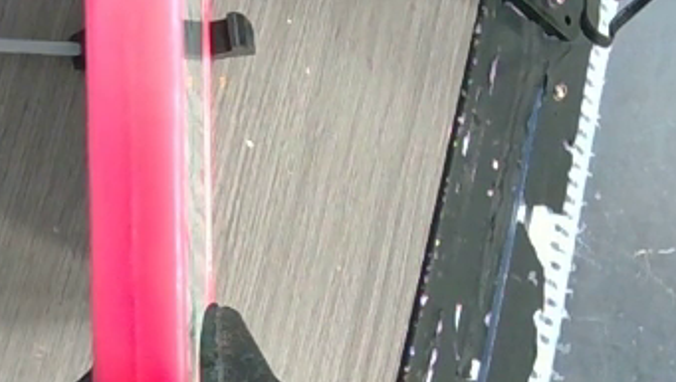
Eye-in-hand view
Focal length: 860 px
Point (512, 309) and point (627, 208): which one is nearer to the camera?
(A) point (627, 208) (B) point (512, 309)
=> (B) point (512, 309)
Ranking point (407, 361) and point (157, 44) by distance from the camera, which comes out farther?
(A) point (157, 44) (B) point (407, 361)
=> (B) point (407, 361)
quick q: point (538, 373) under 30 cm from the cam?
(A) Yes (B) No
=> (B) No
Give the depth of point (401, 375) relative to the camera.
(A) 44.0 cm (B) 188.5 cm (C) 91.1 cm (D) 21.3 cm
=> (A) 44.0 cm
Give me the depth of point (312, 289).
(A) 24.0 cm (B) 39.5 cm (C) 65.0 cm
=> (B) 39.5 cm
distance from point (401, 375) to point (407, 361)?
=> 0.8 cm
